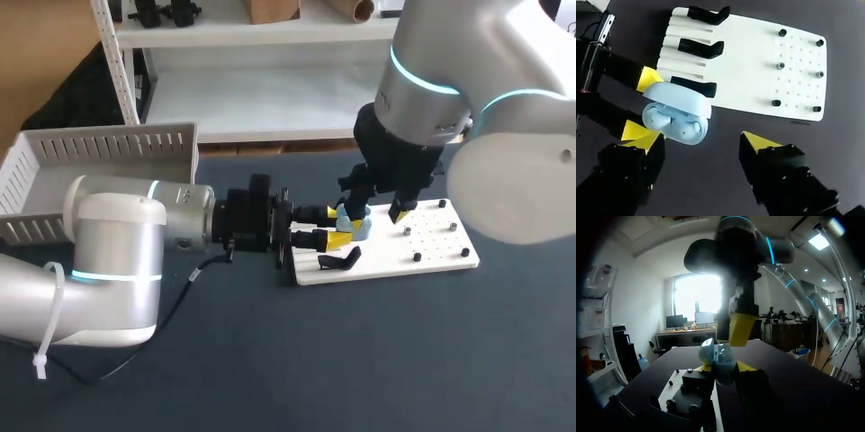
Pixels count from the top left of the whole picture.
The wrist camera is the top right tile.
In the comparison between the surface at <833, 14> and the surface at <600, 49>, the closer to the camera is the surface at <600, 49>.
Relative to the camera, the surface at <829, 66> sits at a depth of 27.4 cm.
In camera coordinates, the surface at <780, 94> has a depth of 26.4 cm.
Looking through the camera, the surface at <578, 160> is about 25.9 cm away.
